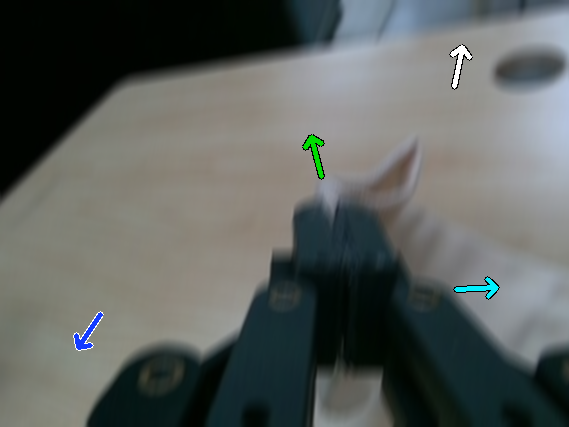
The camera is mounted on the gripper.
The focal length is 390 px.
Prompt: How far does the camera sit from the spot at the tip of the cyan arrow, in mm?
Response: 188

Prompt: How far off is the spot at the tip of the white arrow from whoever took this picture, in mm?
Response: 338

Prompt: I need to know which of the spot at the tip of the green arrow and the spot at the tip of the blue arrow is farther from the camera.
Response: spot at the tip of the green arrow

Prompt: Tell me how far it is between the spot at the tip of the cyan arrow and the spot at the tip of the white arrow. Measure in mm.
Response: 243

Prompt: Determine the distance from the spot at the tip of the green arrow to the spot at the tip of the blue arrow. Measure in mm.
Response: 236

